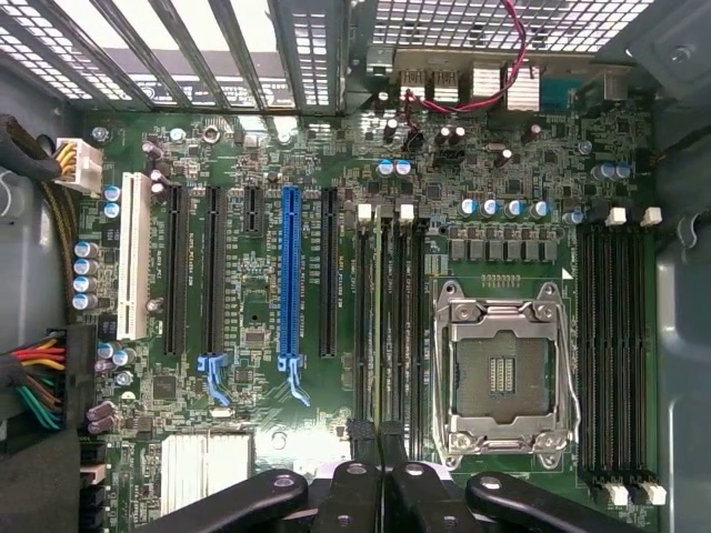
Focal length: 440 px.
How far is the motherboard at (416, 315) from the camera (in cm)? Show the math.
Physical size: about 32.1 cm
Edge pixels: (80, 318), (654, 314)
Size in the image = sqrt((654 - 80)^2 + (318 - 314)^2) = 574 px
Distance = focal length * physical size / size in the image = 440 * 32.1 / 574 = 24.6 cm
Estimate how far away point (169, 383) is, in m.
0.235
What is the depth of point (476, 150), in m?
0.249
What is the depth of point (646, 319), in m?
0.246
